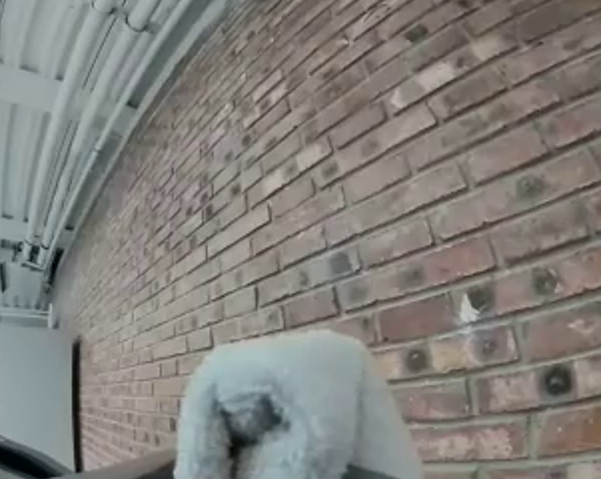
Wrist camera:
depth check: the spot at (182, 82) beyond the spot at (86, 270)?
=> No
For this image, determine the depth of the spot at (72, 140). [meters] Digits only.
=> 1.70
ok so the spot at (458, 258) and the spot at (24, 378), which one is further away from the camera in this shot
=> spot at (24, 378)
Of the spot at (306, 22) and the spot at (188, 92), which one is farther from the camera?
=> spot at (188, 92)
